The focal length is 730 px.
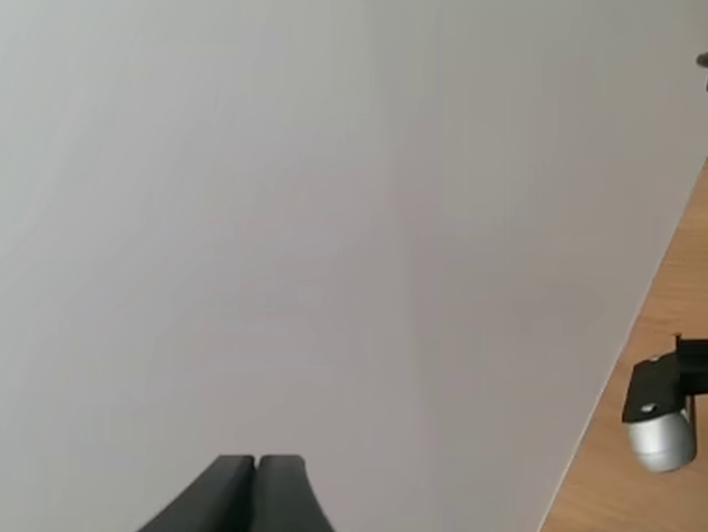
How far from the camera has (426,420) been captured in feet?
1.770

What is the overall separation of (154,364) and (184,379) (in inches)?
0.85

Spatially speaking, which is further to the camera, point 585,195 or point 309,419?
point 585,195

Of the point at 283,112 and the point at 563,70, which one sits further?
the point at 563,70

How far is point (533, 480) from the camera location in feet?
1.945

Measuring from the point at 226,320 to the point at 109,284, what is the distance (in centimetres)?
7.7

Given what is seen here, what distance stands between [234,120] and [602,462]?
389 mm

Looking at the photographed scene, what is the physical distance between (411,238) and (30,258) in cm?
25.1

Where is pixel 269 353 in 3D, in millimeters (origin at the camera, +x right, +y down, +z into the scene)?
(-56, 58, 478)

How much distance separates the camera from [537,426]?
1.930 feet

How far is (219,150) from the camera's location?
45.0 centimetres

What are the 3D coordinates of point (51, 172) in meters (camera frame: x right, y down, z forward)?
(-0.171, -0.053, 0.407)

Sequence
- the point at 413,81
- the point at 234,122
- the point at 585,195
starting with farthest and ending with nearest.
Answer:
the point at 585,195 → the point at 413,81 → the point at 234,122

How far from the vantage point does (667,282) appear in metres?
0.607

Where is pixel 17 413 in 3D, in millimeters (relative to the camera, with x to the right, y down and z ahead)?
(-194, 85, 410)

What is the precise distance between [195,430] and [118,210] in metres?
0.147

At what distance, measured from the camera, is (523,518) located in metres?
0.593

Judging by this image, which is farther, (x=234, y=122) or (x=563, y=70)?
(x=563, y=70)

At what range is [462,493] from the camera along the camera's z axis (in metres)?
0.562

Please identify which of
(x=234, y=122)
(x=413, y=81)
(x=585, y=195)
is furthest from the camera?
(x=585, y=195)

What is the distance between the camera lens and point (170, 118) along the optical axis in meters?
0.435

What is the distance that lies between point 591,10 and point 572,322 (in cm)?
24.4

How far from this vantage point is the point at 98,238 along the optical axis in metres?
0.422
